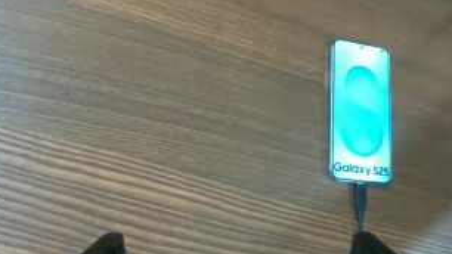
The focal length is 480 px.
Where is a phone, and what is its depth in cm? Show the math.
Position in the image: (361, 62)
Edge pixels: (360, 43), (360, 182)
Apparent size = 182 − 43 = 139 px
Physical size ≈ 14.4 cm
Depth = focal length × physical size / apparent size = 480 × 14.4 / 139 = 49.7 cm
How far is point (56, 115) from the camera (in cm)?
38.7
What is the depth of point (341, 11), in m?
0.516
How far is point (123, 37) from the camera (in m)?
0.422
